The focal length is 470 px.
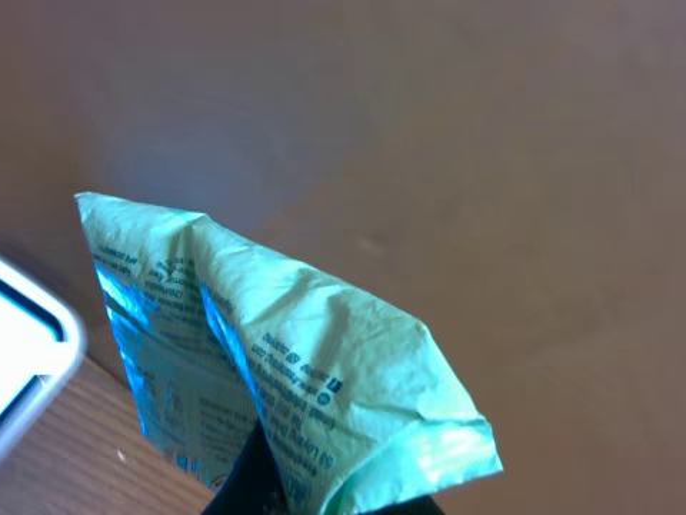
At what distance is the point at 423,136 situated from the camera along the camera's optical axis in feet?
0.621

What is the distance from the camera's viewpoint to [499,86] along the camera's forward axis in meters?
0.173

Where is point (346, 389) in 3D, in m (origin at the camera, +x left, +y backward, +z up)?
(-0.001, -0.070, -0.020)

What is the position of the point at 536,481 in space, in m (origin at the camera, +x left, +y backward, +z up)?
(-0.125, -0.300, -0.145)

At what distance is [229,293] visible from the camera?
0.283 feet

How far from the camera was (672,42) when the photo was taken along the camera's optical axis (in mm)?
154

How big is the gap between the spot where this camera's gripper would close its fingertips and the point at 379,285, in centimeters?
14.5

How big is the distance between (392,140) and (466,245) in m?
0.059

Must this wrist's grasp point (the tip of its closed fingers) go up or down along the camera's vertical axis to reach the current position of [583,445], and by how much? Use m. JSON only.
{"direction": "down", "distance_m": 0.076}

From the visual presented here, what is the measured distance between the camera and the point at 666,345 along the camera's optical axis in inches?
8.70

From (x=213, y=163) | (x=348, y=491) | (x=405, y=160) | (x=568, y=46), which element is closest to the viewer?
(x=348, y=491)

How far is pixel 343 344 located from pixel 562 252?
162mm

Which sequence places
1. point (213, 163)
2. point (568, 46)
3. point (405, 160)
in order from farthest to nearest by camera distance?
1. point (213, 163)
2. point (405, 160)
3. point (568, 46)

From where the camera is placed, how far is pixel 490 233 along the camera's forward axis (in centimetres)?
20.7

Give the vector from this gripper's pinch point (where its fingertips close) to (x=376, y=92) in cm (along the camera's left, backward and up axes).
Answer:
(-1.4, -8.9, 10.0)

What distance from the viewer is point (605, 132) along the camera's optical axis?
17.4cm

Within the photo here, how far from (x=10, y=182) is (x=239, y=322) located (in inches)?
9.74

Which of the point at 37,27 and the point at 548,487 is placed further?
the point at 548,487

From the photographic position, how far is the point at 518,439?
0.280 m

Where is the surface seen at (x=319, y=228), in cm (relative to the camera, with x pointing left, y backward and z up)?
(1.1, -22.6, 1.4)

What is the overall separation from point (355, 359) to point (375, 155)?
139mm

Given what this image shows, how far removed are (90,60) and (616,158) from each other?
0.226 m

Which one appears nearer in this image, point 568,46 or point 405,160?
point 568,46

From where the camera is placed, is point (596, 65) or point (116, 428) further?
point (116, 428)

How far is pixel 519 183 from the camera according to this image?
0.192m

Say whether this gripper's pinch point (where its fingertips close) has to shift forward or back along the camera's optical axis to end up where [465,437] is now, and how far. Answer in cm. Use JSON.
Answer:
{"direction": "back", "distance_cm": 2.6}

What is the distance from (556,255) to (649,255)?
0.037 meters
